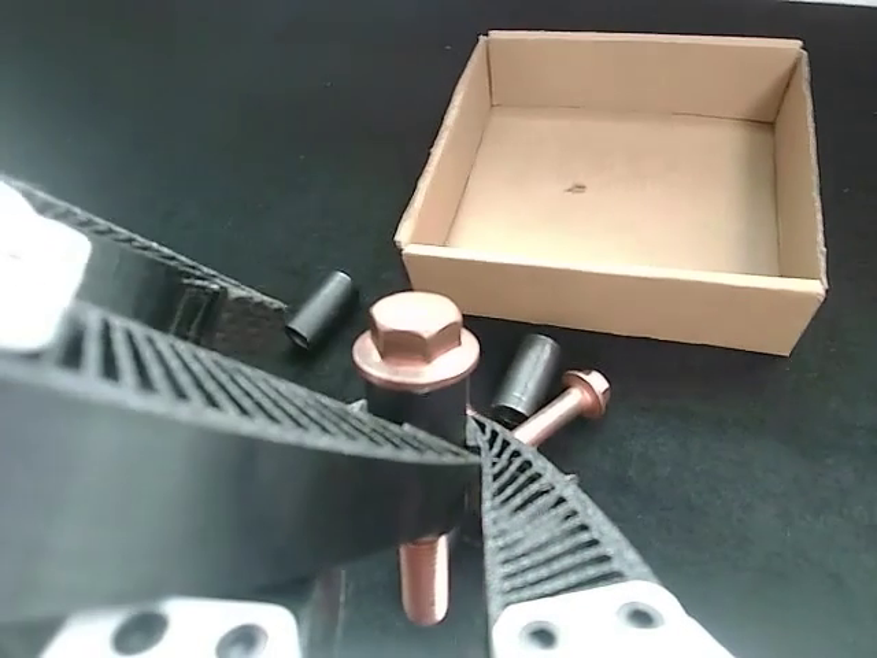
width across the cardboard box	17 centimetres
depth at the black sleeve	11 centimetres
